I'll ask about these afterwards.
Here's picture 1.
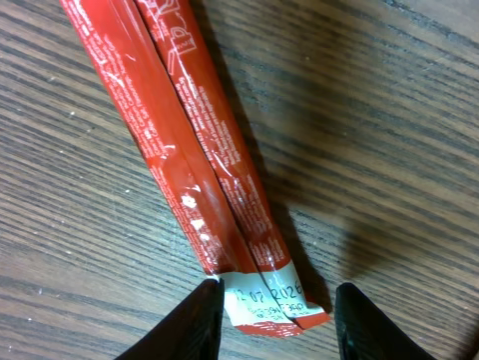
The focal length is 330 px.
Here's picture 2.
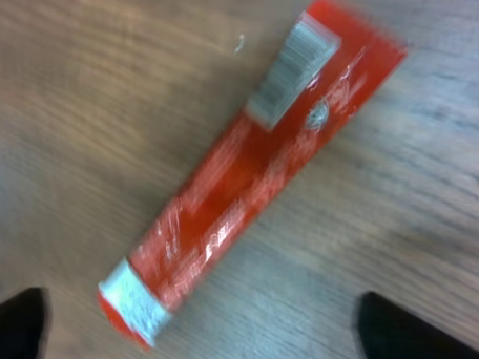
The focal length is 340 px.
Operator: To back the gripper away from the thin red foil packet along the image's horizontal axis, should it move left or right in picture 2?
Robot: Left.
